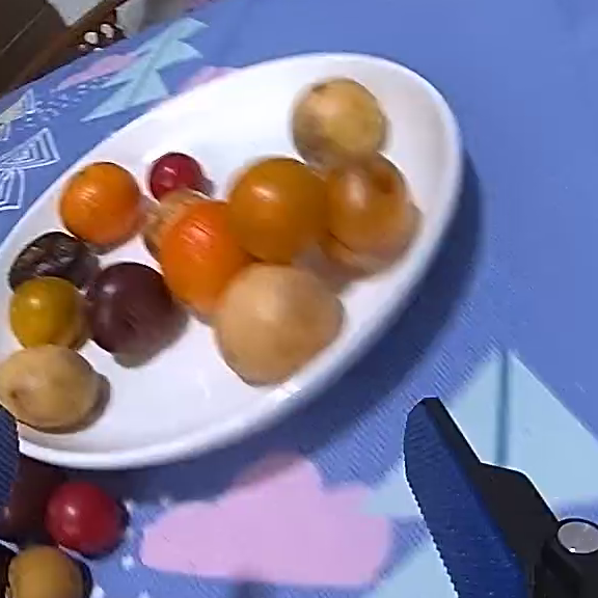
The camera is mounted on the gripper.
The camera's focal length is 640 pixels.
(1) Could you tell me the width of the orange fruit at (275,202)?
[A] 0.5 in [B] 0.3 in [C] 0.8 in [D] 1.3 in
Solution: D
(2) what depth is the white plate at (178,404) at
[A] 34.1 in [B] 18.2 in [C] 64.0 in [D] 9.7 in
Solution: D
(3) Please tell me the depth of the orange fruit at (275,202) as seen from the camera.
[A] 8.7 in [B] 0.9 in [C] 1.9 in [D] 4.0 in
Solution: A
